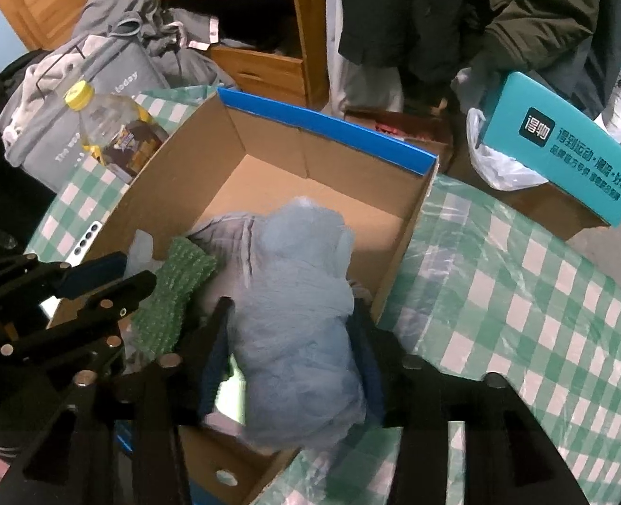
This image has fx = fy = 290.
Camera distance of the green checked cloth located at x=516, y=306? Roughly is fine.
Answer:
~26 cm
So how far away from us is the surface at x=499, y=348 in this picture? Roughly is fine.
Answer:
~25 cm
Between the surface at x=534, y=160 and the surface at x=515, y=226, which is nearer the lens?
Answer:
The surface at x=515, y=226
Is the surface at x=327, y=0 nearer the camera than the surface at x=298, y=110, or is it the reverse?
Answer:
The surface at x=298, y=110
